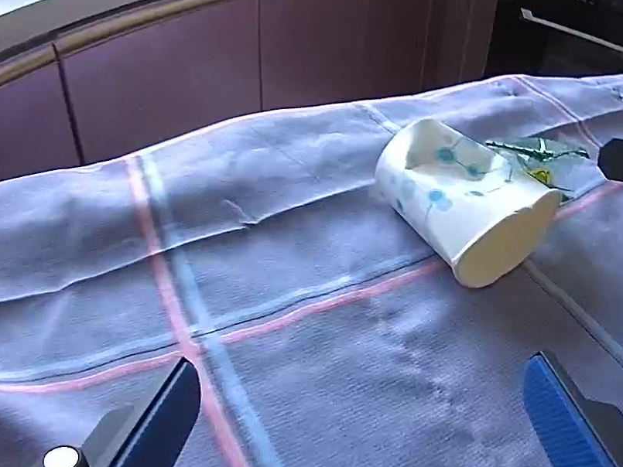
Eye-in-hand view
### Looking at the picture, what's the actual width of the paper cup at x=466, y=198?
0.090 m

